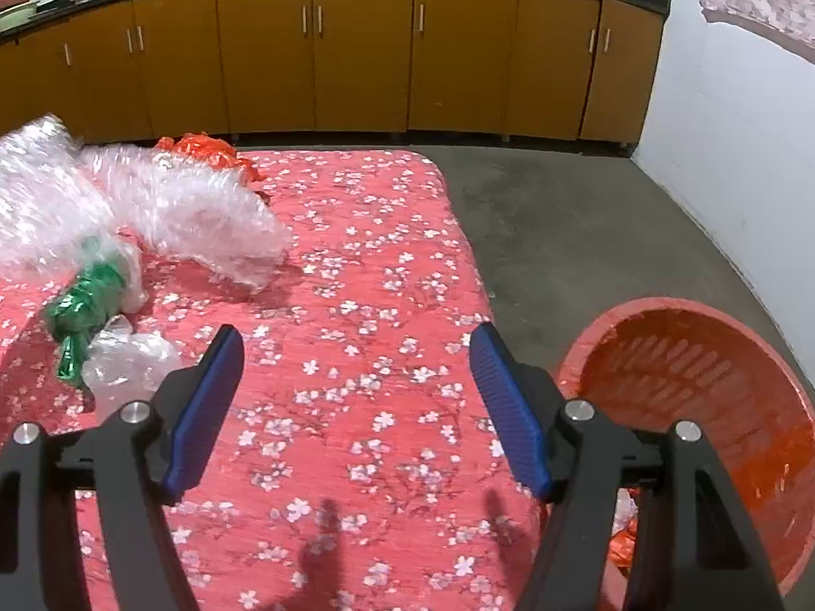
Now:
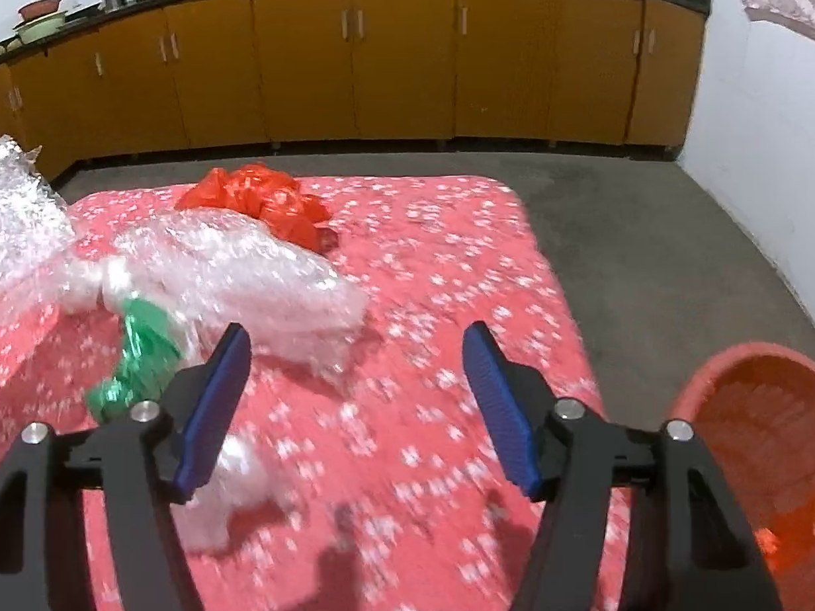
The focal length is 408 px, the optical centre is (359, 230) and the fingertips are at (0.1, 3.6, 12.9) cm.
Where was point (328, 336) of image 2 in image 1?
[251, 263]
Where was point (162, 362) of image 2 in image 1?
[110, 284]
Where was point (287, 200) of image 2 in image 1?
[220, 161]
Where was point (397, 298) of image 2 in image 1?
[314, 245]
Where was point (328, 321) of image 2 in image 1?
[253, 252]
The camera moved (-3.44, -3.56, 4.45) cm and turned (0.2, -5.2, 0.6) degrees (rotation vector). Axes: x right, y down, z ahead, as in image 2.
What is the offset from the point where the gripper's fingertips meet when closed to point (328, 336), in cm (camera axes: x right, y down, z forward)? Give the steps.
Match in image 1: (251, 263)
Lens distortion: small
With the camera's turn undone = (251, 263) rotated by (-0.2, 5.2, -0.6) degrees = (290, 265)
Disparity in y = 265 - 336 = -71 px
Pixels from centre = 265 - 230 = 35 px
Depth = (focal length * move down - pixels from centre * move ahead) / disparity = (408 * (-3.56) - 35 * 4.45) / (-71) = (-1452.48 - 155.75) / (-71) = -1608.23 / (-71) = 22.7 cm
Right of the camera: about -1.8 cm
Down from the camera: about 6.1 cm
Offset = (right, down, depth) - fingertips = (-1.8, 6.1, 22.7) - (0.1, 3.6, 12.9) = (-1.9, 2.5, 9.8) cm
Between the fingers? no
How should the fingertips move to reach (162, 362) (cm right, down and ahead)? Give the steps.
Match in image 1: (110, 284)
Lens distortion: too large to triangulate
Depth: about 20.2 cm
Right of the camera: about -11.1 cm
Down from the camera: about 7.5 cm
Offset = (right, down, depth) - fingertips = (-11.1, 7.5, 20.2) - (0.1, 3.6, 12.9) = (-11.2, 3.9, 7.3) cm
Between the fingers? no
